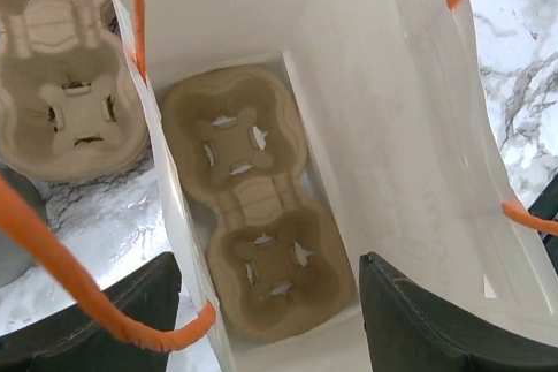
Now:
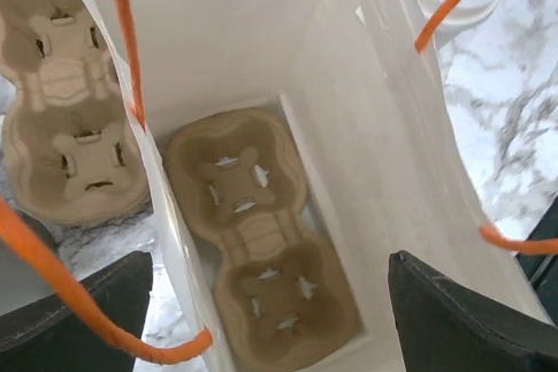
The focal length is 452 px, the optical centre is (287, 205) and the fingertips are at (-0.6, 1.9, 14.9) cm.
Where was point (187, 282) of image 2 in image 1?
[191, 255]
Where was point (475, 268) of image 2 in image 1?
[490, 244]
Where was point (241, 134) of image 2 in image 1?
[239, 92]
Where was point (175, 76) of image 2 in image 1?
[174, 26]
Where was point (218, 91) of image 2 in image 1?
[218, 45]
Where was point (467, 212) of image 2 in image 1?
[490, 186]
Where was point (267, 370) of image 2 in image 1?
[259, 336]
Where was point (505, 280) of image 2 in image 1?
[523, 259]
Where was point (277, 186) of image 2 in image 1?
[276, 148]
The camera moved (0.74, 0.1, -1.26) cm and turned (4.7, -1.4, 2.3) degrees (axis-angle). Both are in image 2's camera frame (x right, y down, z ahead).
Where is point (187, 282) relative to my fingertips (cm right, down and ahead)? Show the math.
Same point in image 1: (191, 255)
Lens distortion: small
Without the rotation = (191, 255) rotated by (-4.7, 1.4, -2.3) degrees = (204, 296)
Parallax in x = 204 - 187 = 17 px
Pixels from centre = 204 - 287 = -83 px
Depth = (focal length × move right - pixels from centre × move ahead) / parallax = (452 × 0.74 - (-83) × (-1.26)) / 17 = (334.48 - 104.58) / 17 = 229.9 / 17 = 13.5 cm
Right of the camera = (x - centre x) × depth / focal length = (187 - 287) × 13.5 / 452 = -3.0 cm
Down from the camera = (y - centre y) × depth / focal length = (282 - 205) × 13.5 / 452 = 2.3 cm
Offset = (right, down, depth) - fingertips = (-3.0, 2.3, 13.5) - (-0.6, 1.9, 14.9) = (-2.4, 0.4, -1.4) cm
If I closed now, would that point be between the fingertips? maybe
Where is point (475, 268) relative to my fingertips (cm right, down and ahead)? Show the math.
Same point in image 1: (490, 244)
Lens distortion: small
Without the rotation = (490, 244) rotated by (-4.7, 1.4, -2.3) degrees = (508, 274)
Parallax in x = 508 - 475 = 33 px
Pixels from centre = 508 - 287 = 221 px
Depth = (focal length × move right - pixels from centre × move ahead) / parallax = (452 × 0.74 - 221 × (-1.26)) / 33 = (334.48 - (-278.46)) / 33 = 612.94 / 33 = 18.6 cm
Right of the camera = (x - centre x) × depth / focal length = (475 - 287) × 18.6 / 452 = 7.7 cm
Down from the camera = (y - centre y) × depth / focal length = (268 - 205) × 18.6 / 452 = 2.6 cm
Offset = (right, down, depth) - fingertips = (7.7, 2.6, 18.6) - (-0.6, 1.9, 14.9) = (8.3, 0.7, 3.7) cm
If I closed now, would that point be between the fingertips? no
